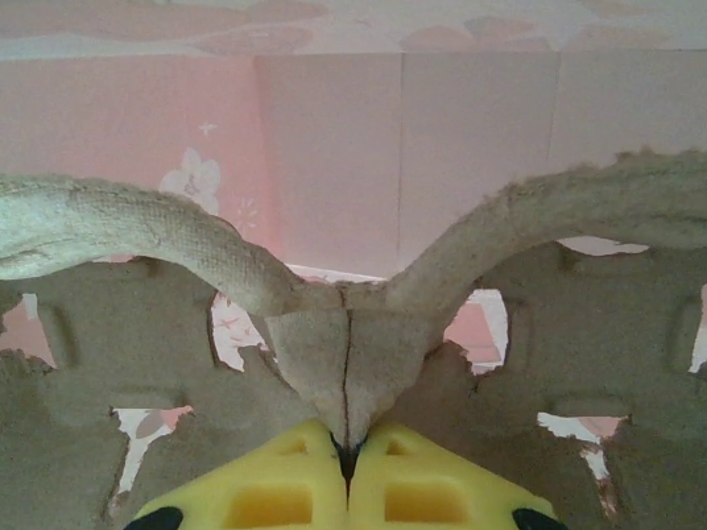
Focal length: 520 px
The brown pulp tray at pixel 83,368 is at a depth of 120 millimeters.
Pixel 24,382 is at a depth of 124 millimeters.
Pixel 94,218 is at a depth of 79 millimeters.
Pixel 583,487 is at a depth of 111 millimeters.
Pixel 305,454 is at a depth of 78 millimeters.
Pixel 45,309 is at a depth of 112 millimeters.
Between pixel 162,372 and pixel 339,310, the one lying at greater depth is pixel 162,372.
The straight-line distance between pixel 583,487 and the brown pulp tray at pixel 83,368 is 114 millimeters.
